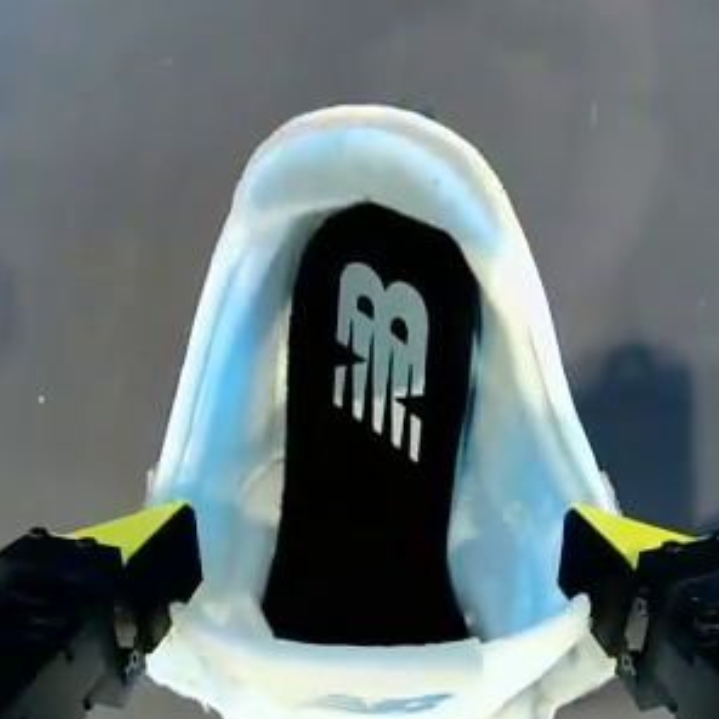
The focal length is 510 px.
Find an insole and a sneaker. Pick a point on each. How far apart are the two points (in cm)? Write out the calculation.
Insole: at (382, 312), depth ≈ 15.5 cm
Sneaker: at (377, 453), depth ≈ 15.7 cm
Offset in the image plane ≈ 4.4 cm
Depth offset = 15.7 − 15.5 = 0.2 cm
Straight-line distance = √(offset in the image plane² + depth offset²) = √(4.4² + 0.2²) = 4.4 cm
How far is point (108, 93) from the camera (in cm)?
20.6
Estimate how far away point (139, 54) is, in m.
0.206
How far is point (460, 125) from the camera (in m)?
0.201
